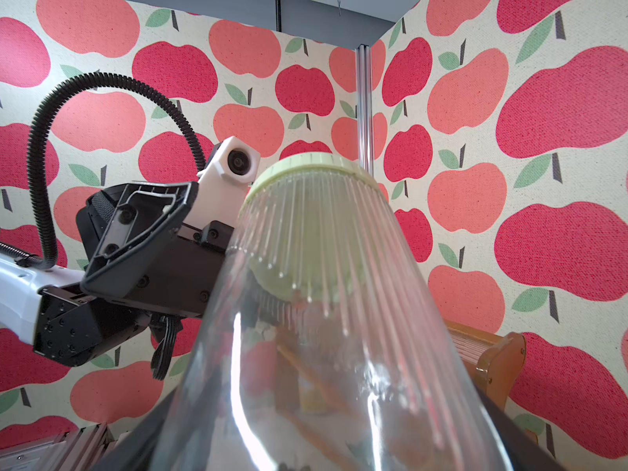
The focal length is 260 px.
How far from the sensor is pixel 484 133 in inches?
20.08

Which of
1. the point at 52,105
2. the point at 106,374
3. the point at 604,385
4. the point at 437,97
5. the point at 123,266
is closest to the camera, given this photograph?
the point at 123,266

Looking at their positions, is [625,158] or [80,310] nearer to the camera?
[80,310]

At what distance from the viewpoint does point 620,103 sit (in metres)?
0.334

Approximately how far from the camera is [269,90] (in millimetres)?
756

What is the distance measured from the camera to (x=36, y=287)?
233 millimetres

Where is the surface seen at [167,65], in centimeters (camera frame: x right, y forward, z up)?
(-36.8, 66.2, 39.9)

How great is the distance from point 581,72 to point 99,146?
934mm

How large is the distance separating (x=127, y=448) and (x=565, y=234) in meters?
0.547

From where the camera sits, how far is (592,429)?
1.228 ft

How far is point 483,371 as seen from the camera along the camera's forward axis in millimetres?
261

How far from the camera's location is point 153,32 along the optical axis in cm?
64.9

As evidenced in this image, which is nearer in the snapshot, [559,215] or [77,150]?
[559,215]

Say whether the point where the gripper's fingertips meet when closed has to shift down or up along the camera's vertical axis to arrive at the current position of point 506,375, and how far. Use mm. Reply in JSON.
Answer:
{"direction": "down", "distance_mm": 94}

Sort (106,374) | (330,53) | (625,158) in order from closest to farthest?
1. (625,158)
2. (106,374)
3. (330,53)

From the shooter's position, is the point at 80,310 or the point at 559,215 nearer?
the point at 80,310

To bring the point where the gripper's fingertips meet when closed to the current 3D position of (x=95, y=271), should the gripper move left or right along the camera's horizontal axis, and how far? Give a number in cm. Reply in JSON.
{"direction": "left", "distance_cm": 10.9}

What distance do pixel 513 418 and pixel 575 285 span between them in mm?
257

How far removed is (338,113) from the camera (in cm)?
83.9

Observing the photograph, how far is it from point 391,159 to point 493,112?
0.306 meters

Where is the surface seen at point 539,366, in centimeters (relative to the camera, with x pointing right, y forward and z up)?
(37.9, 43.4, -20.3)

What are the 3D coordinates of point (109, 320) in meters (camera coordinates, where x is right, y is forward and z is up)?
(-0.168, 0.224, -0.065)

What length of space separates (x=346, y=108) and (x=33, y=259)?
80.9 cm

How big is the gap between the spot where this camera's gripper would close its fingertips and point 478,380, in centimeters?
24.9

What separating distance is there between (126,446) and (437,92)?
74.2cm

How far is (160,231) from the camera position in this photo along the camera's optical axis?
130 millimetres

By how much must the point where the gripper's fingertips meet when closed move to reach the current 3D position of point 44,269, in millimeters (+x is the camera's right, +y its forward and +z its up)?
(-260, 164, 18)
